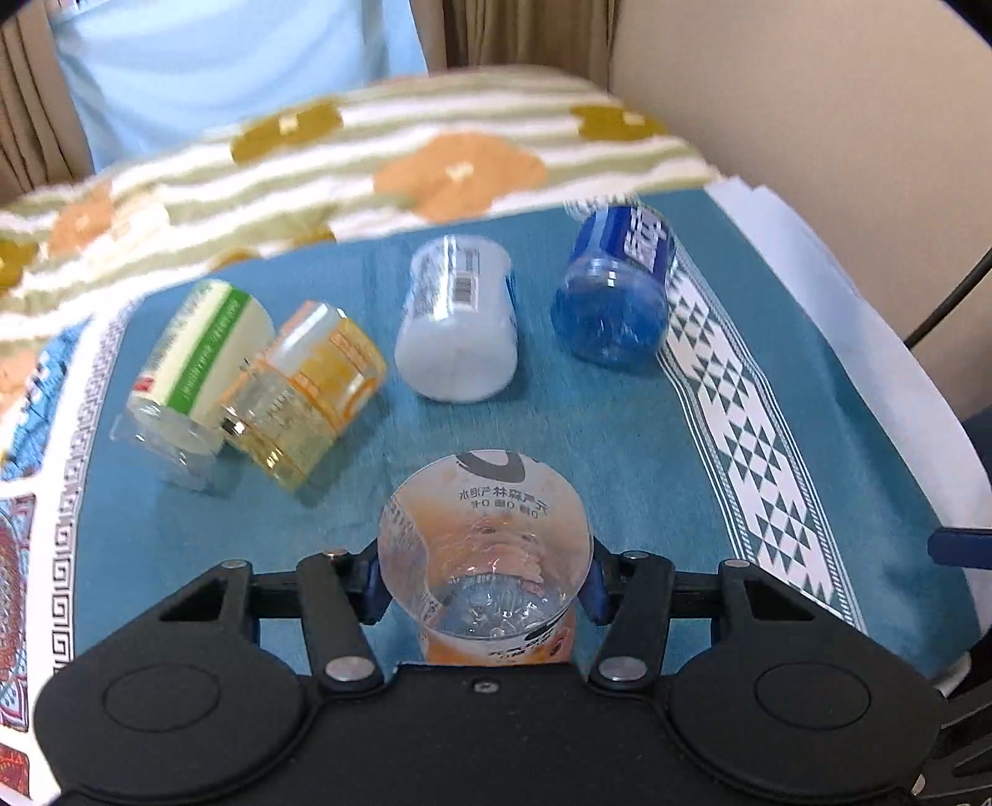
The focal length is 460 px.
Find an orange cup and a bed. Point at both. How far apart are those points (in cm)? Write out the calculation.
Orange cup: at (487, 558), depth ≈ 11.7 cm
Bed: at (434, 155), depth ≈ 70.4 cm
Offset in the image plane ≈ 52.0 cm
Depth offset = 70.4 − 11.7 = 58.7 cm
Distance = √(offset in the image plane² + depth offset²) = √(52.0² + 58.7²) = 78.4 cm
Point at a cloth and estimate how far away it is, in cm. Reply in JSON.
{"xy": [620, 447], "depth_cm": 23.7}
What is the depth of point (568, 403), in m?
0.25
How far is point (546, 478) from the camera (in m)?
0.13
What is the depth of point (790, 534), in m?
0.21
